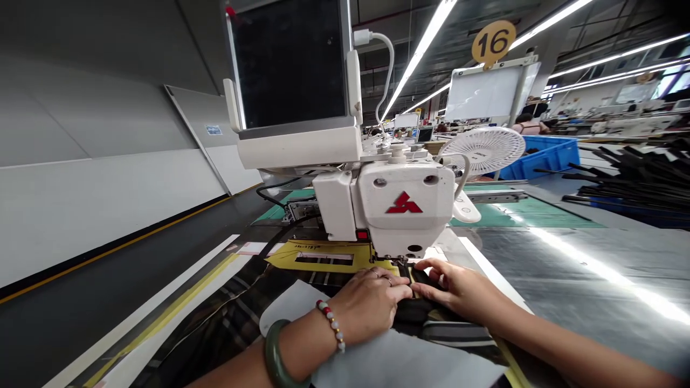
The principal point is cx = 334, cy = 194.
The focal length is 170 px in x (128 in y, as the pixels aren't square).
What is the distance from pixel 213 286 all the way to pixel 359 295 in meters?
0.29

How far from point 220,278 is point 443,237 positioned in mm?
487

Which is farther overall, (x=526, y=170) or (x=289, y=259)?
(x=526, y=170)

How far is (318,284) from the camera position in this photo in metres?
0.30

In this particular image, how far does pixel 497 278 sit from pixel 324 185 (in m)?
0.35

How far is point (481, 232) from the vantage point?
402 millimetres

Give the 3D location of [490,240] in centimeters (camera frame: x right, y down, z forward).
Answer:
(33.4, 13.0, 36.7)

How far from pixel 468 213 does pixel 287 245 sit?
37.1cm

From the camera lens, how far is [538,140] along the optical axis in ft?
3.61

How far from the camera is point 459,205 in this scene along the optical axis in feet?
0.76

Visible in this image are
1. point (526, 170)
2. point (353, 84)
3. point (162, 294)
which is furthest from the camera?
point (526, 170)

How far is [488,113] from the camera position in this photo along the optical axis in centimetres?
70.1

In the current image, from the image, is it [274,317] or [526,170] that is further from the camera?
[526,170]

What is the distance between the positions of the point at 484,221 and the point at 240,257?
2.070 ft

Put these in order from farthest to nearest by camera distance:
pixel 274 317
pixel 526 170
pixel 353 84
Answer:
1. pixel 526 170
2. pixel 274 317
3. pixel 353 84

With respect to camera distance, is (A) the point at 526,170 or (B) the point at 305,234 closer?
(B) the point at 305,234

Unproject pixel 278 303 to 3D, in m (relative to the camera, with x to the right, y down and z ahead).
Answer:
(-0.085, 0.218, 0.259)

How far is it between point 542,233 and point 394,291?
1.383ft

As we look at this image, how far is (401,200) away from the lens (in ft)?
0.62

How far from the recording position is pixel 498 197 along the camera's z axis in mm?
479

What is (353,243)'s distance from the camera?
15.24 inches

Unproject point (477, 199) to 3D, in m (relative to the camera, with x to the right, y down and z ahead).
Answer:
(0.414, 0.019, 0.495)

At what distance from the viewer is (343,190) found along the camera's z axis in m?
0.20
